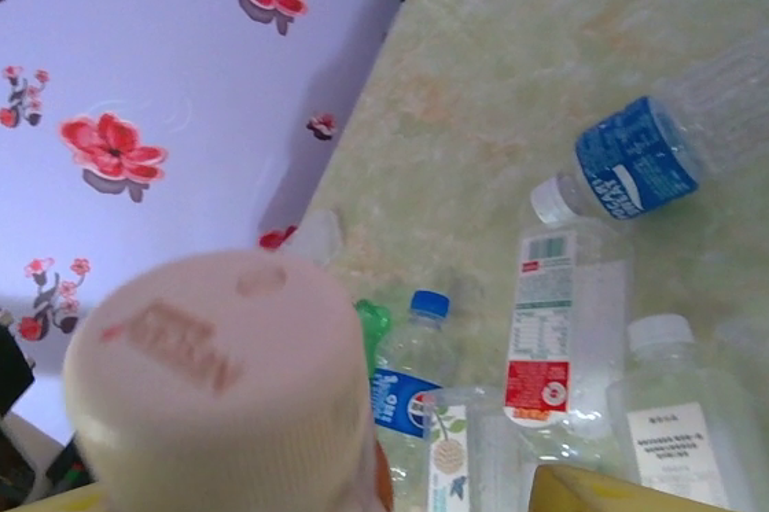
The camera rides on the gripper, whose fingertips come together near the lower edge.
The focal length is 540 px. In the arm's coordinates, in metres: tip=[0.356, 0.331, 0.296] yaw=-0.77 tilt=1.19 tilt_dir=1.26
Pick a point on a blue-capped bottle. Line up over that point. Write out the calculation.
Blue-capped bottle: pixel (416, 357)
Going straight down, the gripper lands: below the picture
Gap right in the picture ≈ -0.173 m
Gap up in the picture ≈ 0.153 m
Picture right, in the arm's axes = (cos(yaw), sin(yaw)) = (cos(-0.77), sin(-0.77)) = (0.718, -0.696)
Picture up, in the arm's axes = (-sin(yaw), cos(yaw)) = (0.696, 0.718)
Move = gap right * picture right + gap up * picture up = -0.173 * (0.718, -0.696) + 0.153 * (0.696, 0.718) = (-0.018, 0.230) m
Goal = tip + move = (0.356, 0.331) + (-0.018, 0.230) = (0.338, 0.561) m
Distance to move = sqrt((-0.018)^2 + 0.230^2) = 0.231 m
Lined up before the move (within 0.02 m)? 0.231 >= 0.02, so no
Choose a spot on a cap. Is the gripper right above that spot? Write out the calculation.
Cap: pixel (657, 330)
Going straight down, the gripper lands: below the picture
Gap right in the picture ≈ -0.003 m
Gap up in the picture ≈ 0.108 m
Picture right, in the arm's axes = (cos(yaw), sin(yaw)) = (cos(-0.77), sin(-0.77)) = (0.718, -0.696)
Picture up, in the arm's axes = (-sin(yaw), cos(yaw)) = (0.696, 0.718)
Move = gap right * picture right + gap up * picture up = -0.003 * (0.718, -0.696) + 0.108 * (0.696, 0.718) = (0.073, 0.080) m
Goal = tip + move = (0.356, 0.331) + (0.073, 0.080) = (0.429, 0.411) m
Distance to move = sqrt(0.073^2 + 0.080^2) = 0.108 m
Lined up (within 0.02 m)? 0.108 >= 0.02, so no
